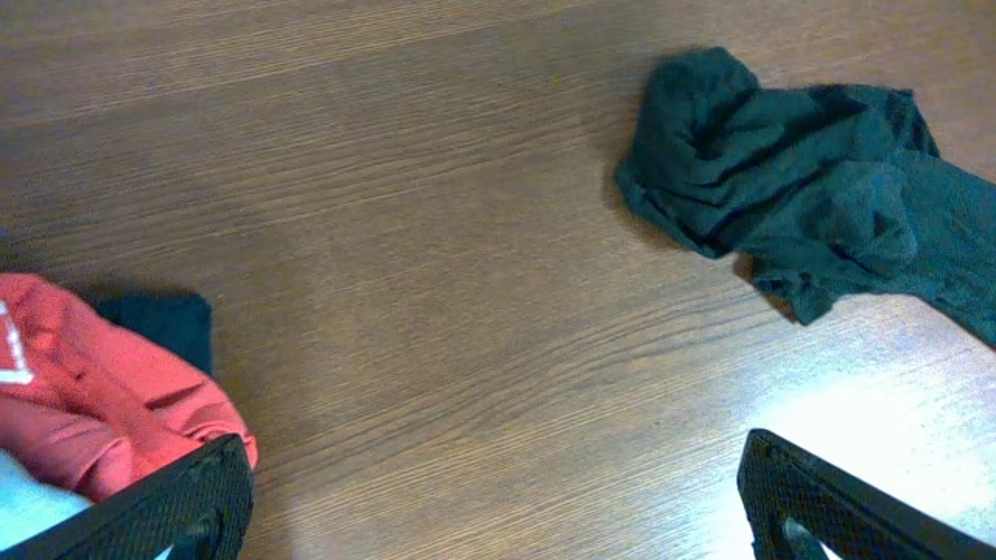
**Question:** If this photo were printed as a transparency, would the red garment at pixel (119, 409) appear on the left or right when viewed face-down?
**Answer:** Right.

**Question:** Sliding the camera sideways to centre the red garment at pixel (119, 409), which way should it move, right or left?
**Answer:** Left.

**Question:** If the dark shirt fabric at pixel (797, 178) were pushed sideways toward the image's nearest edge, would it go left or right?
**Answer:** Right.

